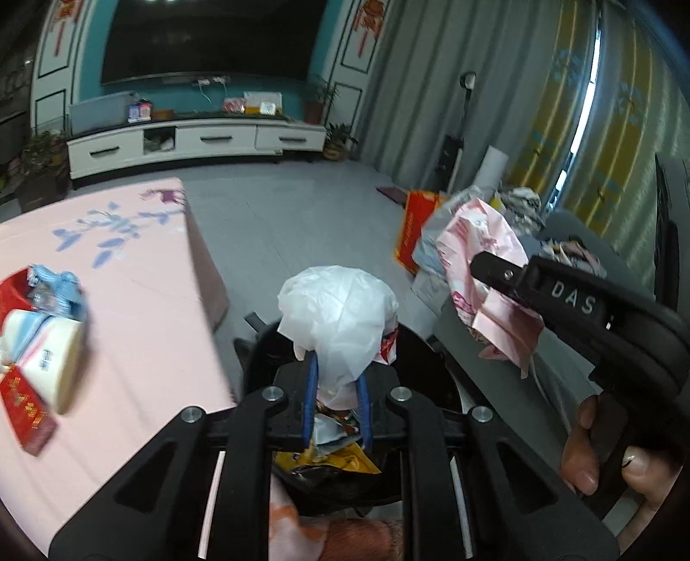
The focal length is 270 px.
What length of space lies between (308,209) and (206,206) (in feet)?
1.84

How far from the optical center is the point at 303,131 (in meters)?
1.88

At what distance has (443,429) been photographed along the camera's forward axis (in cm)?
6.4

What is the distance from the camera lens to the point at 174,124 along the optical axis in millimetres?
1299

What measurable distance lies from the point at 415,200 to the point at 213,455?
1.13 meters

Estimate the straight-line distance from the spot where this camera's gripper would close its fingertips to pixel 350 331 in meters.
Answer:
0.01

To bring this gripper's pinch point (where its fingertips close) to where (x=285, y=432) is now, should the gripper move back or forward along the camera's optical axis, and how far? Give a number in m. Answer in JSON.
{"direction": "back", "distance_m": 0.066}

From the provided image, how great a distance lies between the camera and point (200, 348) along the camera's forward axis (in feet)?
0.74

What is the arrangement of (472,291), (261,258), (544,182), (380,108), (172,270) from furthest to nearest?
(380,108) → (544,182) → (261,258) → (172,270) → (472,291)

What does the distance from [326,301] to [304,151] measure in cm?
219.6

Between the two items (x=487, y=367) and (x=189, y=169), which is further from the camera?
(x=189, y=169)

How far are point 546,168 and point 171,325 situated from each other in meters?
1.88

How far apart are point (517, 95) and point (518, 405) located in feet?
5.94

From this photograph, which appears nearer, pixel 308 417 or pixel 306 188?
pixel 308 417

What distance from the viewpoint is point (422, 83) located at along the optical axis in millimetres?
1710

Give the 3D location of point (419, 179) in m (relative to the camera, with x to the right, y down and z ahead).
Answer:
(0.714, -0.834, 2.051)

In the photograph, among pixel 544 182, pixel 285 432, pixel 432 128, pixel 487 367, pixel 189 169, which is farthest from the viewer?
pixel 432 128

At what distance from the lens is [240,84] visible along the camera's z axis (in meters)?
1.55

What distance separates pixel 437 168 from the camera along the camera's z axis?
157.5 cm

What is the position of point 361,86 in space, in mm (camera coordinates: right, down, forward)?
(259, -1851, 2066)

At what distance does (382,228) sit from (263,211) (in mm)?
663

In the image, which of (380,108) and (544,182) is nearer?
(544,182)

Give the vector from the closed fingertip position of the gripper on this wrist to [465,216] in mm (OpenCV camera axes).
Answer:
(87, -75, 26)

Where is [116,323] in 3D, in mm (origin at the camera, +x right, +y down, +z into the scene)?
(-235, 49, 210)

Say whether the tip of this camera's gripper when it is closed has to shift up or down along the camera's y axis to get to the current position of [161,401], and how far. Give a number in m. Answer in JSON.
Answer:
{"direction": "down", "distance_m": 0.071}

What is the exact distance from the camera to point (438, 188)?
1.64 m

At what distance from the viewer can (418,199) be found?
104.3 centimetres
